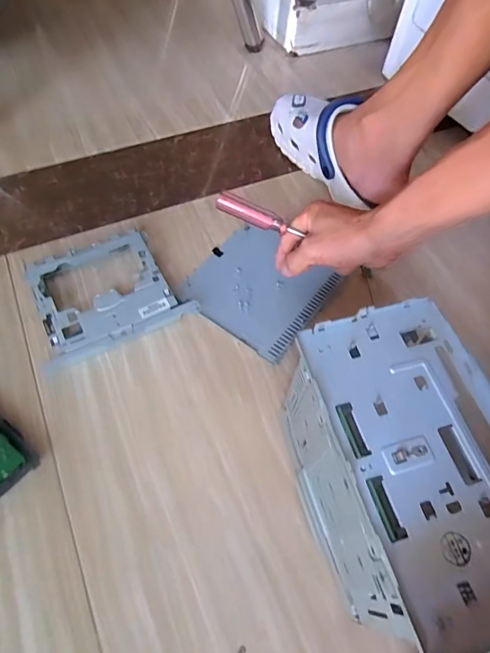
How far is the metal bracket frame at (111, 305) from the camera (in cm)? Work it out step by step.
Edge pixels: (52, 353), (197, 305)
Real span ≈ 17.5 cm
Span in pixels = sqrt((197 - 52)^2 + (353 - 305)^2) = 153 px
Focal length ≈ 430 px
Depth = focal length * real span / span in pixels = 430 * 17.5 / 153 = 49.2 cm
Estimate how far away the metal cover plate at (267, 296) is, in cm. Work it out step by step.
Edge pixels: (213, 248), (310, 321)
Real span ≈ 14.9 cm
Span in pixels = sqrt((310 - 213)^2 + (321 - 248)^2) = 121 px
Depth = focal length * real span / span in pixels = 430 * 14.9 / 121 = 53.0 cm
